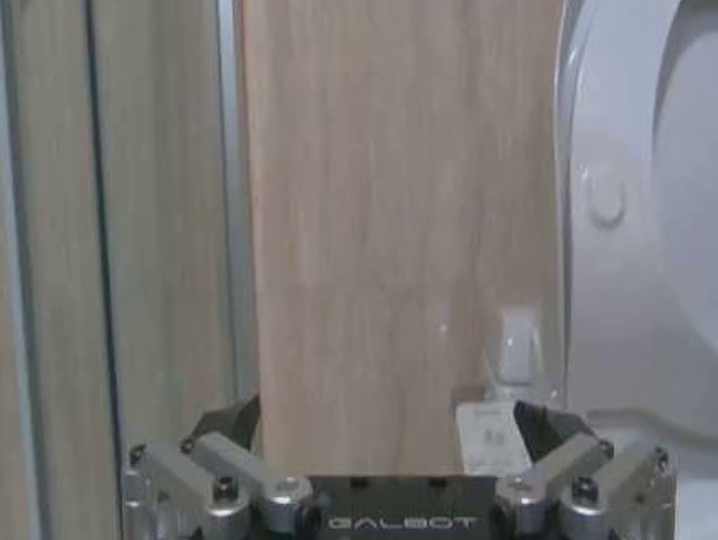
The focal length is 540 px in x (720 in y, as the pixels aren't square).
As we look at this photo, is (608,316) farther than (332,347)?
No

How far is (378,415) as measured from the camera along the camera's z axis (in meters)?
0.837

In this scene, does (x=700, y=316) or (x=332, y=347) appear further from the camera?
(x=332, y=347)

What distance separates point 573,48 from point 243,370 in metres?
0.571

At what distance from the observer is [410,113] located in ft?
2.716

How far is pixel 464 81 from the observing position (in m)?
0.820

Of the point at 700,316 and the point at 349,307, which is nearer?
the point at 700,316

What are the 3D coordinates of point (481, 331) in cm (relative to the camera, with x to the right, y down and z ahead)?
(19.1, 7.1, 84.0)

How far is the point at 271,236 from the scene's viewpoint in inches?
33.37

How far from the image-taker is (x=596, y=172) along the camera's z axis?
0.506 m

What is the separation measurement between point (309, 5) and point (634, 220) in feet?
1.833

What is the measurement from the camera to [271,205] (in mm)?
847

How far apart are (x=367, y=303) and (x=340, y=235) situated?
0.090 metres

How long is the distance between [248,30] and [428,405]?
53.0 cm

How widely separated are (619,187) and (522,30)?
0.382m

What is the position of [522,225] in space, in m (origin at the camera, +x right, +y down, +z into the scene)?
(0.256, -0.054, 0.834)

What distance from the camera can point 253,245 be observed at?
0.850m

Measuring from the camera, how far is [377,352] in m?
0.835

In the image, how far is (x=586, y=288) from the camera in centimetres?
47.6

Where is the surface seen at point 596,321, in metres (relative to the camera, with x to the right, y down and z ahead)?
(0.212, 0.034, 0.474)

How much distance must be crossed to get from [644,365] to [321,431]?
50.1 cm
